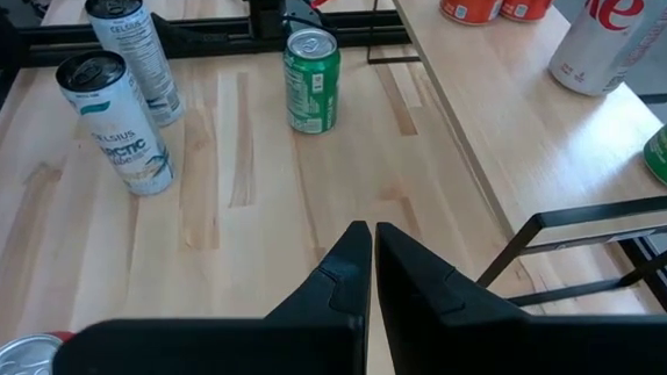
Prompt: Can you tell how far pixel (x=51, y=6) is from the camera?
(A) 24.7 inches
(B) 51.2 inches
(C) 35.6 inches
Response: (A)

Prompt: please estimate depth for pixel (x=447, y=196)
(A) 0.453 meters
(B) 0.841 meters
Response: (A)

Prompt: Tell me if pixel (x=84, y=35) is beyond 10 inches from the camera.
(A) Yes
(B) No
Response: (A)

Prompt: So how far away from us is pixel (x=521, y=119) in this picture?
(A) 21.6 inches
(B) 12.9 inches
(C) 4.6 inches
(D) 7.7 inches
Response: (B)

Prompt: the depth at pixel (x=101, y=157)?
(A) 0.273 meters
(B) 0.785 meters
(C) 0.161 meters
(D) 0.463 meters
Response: (D)

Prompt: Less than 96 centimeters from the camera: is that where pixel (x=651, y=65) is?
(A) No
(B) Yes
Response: (A)

